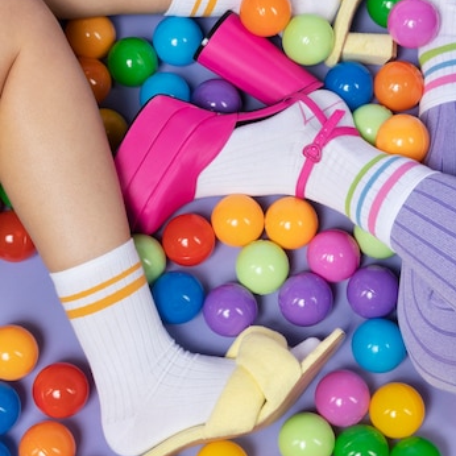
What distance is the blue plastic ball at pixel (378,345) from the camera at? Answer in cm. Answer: It's about 160.6 cm away.
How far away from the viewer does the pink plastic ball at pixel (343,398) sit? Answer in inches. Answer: Roughly 62.7 in from the viewpoint.
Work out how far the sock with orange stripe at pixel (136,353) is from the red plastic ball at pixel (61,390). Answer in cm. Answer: I get 9.1 cm.
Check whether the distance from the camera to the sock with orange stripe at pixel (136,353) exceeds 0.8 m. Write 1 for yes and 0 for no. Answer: 1
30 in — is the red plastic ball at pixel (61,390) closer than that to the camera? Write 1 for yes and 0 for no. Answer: 0
